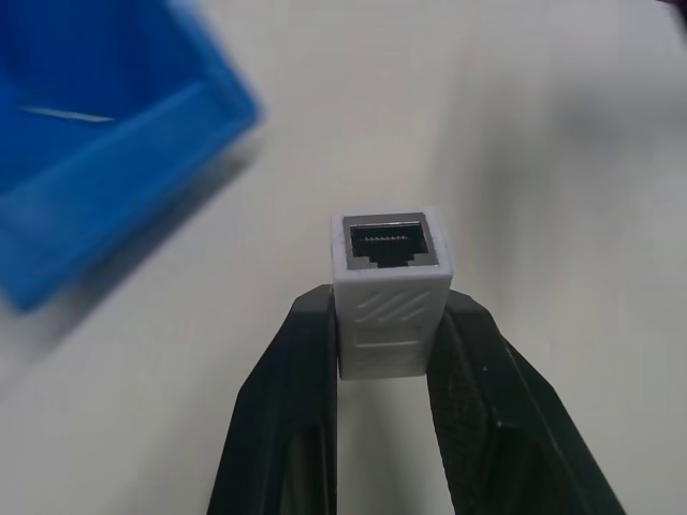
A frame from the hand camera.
**Question:** What's the grasp width for the white coupler? A rough figure will do.
**Answer:** 2 cm

**Question:** Guess how far the white coupler is from the lens. A rough figure will do.
**Answer:** 7 cm

